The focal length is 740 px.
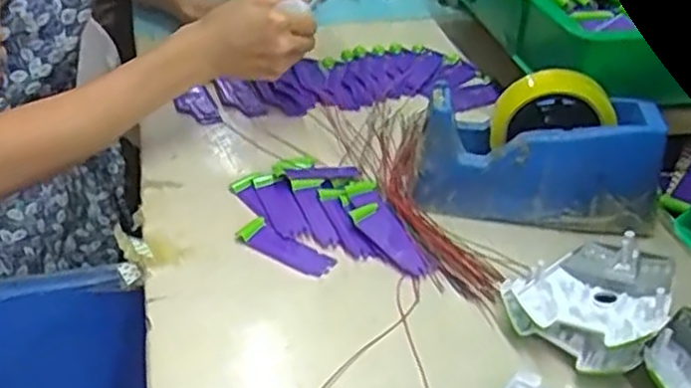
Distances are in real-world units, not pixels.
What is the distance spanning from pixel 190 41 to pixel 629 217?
0.40 metres

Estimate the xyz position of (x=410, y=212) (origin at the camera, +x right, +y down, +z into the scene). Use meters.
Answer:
(0.055, 0.016, 0.625)

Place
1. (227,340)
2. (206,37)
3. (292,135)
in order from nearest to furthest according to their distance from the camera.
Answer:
(227,340) < (206,37) < (292,135)

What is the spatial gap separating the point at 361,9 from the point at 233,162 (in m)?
0.40

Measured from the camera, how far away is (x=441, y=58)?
2.774 feet

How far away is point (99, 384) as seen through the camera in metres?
0.70

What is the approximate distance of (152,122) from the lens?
0.71 m

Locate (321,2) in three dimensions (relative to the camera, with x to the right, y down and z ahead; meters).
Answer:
(-0.032, -0.248, 0.956)

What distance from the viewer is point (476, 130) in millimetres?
648

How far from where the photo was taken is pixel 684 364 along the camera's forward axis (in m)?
0.51

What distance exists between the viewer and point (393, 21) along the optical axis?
0.97m

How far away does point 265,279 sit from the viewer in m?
0.55

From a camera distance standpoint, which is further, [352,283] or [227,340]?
[352,283]

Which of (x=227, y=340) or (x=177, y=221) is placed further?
(x=177, y=221)

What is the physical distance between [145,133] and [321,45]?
0.879 ft

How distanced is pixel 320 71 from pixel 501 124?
0.833ft

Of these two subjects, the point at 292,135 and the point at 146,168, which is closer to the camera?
the point at 146,168

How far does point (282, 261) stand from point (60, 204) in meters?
0.30

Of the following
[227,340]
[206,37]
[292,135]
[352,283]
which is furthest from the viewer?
[292,135]

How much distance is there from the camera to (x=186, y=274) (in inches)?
21.86

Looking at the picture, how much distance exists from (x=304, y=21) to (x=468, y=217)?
22.5cm

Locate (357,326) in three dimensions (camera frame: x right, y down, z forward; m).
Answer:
(0.009, 0.095, 0.525)

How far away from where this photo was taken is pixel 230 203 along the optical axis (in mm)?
622
